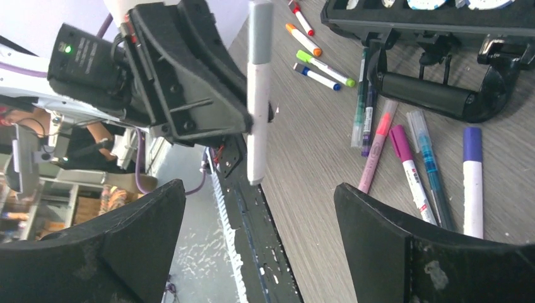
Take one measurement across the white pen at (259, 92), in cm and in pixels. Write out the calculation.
Actual span ≈ 1.3 cm
Edge pixels: (247, 92), (269, 93)
Span in the image = sqrt((269 - 247)^2 + (93 - 92)^2) = 22 px
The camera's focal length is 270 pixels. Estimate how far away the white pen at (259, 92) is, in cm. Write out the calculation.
Depth = focal length * actual span / span in the image = 270 * 1.3 / 22 = 16.0 cm
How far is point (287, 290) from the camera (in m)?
0.369
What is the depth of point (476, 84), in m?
0.239
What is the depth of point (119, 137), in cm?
141.8
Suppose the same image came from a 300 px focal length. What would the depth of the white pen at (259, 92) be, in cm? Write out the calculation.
Depth = focal length * actual span / span in the image = 300 * 1.3 / 22 = 17.7 cm
